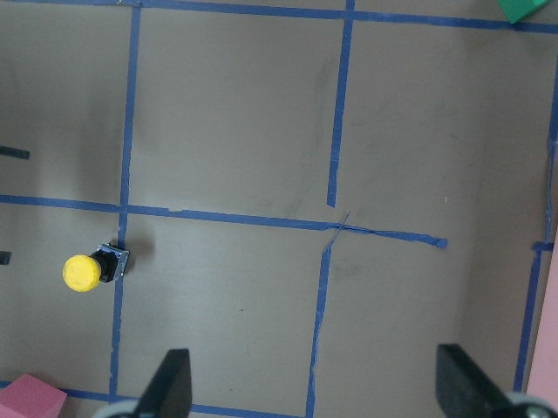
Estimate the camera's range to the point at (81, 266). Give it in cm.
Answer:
40.8 cm
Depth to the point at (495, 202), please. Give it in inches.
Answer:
17.9 in
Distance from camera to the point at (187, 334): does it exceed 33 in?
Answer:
no
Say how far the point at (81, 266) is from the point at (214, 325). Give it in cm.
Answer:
16.5 cm
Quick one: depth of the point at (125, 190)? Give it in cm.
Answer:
47.9 cm
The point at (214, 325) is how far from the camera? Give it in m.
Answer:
0.484 m
